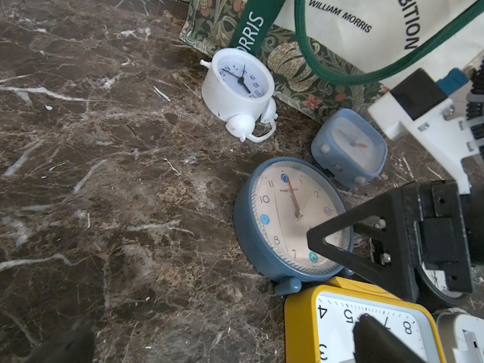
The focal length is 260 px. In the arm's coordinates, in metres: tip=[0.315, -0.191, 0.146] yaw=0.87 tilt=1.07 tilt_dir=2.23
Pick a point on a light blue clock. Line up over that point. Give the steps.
Light blue clock: pixel (288, 197)
Where the gripper would land: (159, 347)
Gap right in the picture ≈ 0.111 m
Gap up in the picture ≈ 0.126 m
Picture right, in the arm's axes = (cos(yaw), sin(yaw)) = (cos(0.87), sin(0.87)) = (0.645, 0.764)
Picture up, in the arm's axes = (-sin(yaw), cos(yaw)) = (-0.764, 0.645)
Move = gap right × picture right + gap up × picture up = 0.111 × (0.645, 0.764) + 0.126 × (-0.764, 0.645) = (-0.025, 0.166) m
New position = tip + move = (0.315, -0.191) + (-0.025, 0.166) = (0.290, -0.025) m
Length of the move = √((-0.025)² + 0.166²) = 0.168 m
Already lined up (within 0.02 m)? 0.168 ≥ 0.02, so no
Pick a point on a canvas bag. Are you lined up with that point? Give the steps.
Canvas bag: pixel (356, 25)
Where the gripper would land: (159, 347)
Gap right in the picture ≈ 0.160 m
Gap up in the picture ≈ 0.291 m
Picture right, in the arm's axes = (cos(yaw), sin(yaw)) = (cos(0.87), sin(0.87)) = (0.645, 0.764)
Picture up, in the arm's axes = (-sin(yaw), cos(yaw)) = (-0.764, 0.645)
Move = gap right × picture right + gap up × picture up = 0.160 × (0.645, 0.764) + 0.291 × (-0.764, 0.645) = (-0.119, 0.310) m
New position = tip + move = (0.315, -0.191) + (-0.119, 0.310) = (0.196, 0.119) m
Length of the move = √((-0.119)² + 0.310²) = 0.332 m
Lined up (within 0.02 m)? 0.332 ≥ 0.02, so no
